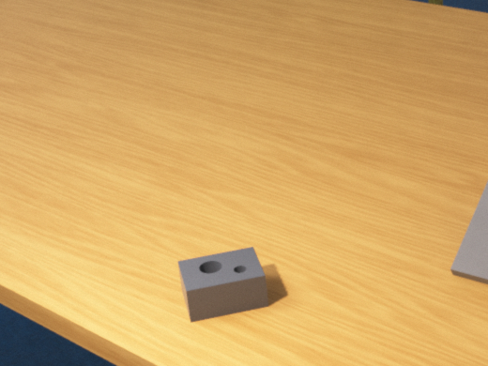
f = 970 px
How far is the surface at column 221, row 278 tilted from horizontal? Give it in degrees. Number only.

1

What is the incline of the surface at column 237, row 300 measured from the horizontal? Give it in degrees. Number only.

90

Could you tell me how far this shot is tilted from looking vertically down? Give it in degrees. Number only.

62

